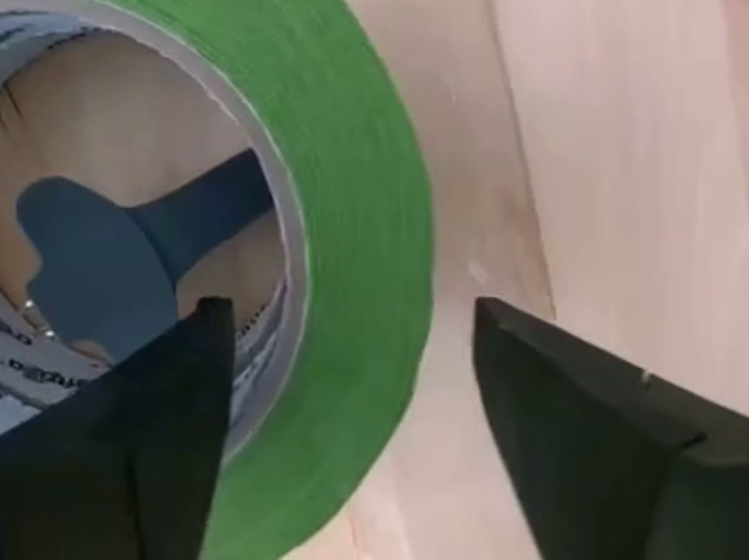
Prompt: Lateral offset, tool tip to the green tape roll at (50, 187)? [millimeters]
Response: left by 50

